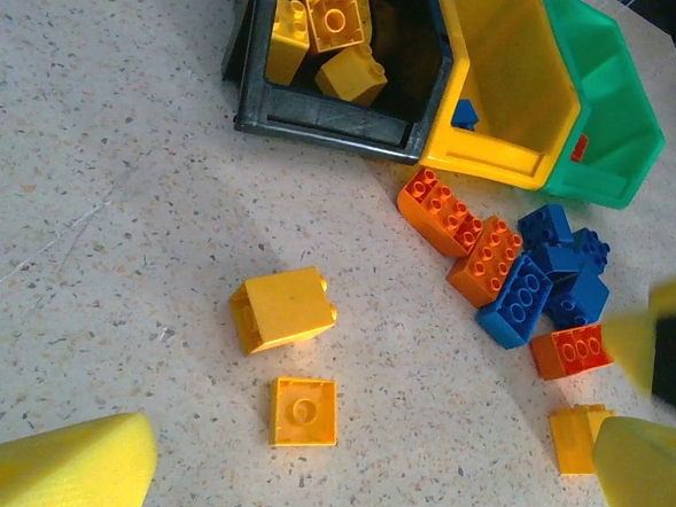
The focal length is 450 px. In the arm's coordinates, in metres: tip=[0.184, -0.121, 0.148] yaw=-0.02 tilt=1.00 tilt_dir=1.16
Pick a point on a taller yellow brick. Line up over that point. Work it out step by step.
Taller yellow brick: at (285, 310)
Spot straight below the gripper: (217, 455)
Gap right in the picture ≈ 0.015 m
Gap up in the picture ≈ 0.064 m
Picture right, in the arm's axes = (cos(yaw), sin(yaw)) = (cos(-0.02), sin(-0.02)) = (1.000, -0.020)
Picture up, in the arm's axes = (-sin(yaw), cos(yaw)) = (0.020, 1.000)
Move = gap right · picture right + gap up · picture up = 0.015 · (1.000, -0.020) + 0.064 · (0.020, 1.000) = (0.016, 0.064) m
Goal = tip + move = (0.184, -0.121) + (0.016, 0.064) = (0.200, -0.057) m
Distance to move = √(0.016² + 0.064²) = 0.066 m
Lined up already (within 0.02 m)? 0.066 ≥ 0.02, so no
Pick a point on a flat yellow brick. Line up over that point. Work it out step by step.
Flat yellow brick: at (304, 411)
Spot straight below the gripper: (217, 455)
Gap right in the picture ≈ 0.037 m
Gap up in the picture ≈ 0.022 m
Picture right, in the arm's axes = (cos(yaw), sin(yaw)) = (cos(-0.02), sin(-0.02)) = (1.000, -0.020)
Picture up, in the arm's axes = (-sin(yaw), cos(yaw)) = (0.020, 1.000)
Move = gap right · picture right + gap up · picture up = 0.037 · (1.000, -0.020) + 0.022 · (0.020, 1.000) = (0.037, 0.021) m
Goal = tip + move = (0.184, -0.121) + (0.037, 0.021) = (0.221, -0.100) m
Distance to move = √(0.037² + 0.021²) = 0.043 m
Lined up already (within 0.02 m)? 0.043 ≥ 0.02, so no
